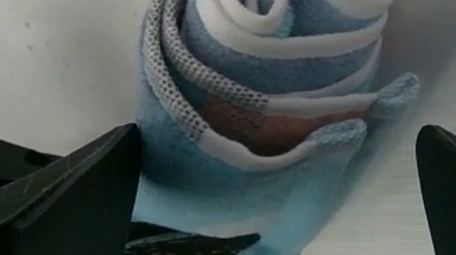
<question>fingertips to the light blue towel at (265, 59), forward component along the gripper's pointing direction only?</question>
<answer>0.3 inches.</answer>
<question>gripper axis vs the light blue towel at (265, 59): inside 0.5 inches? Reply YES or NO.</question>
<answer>NO.</answer>
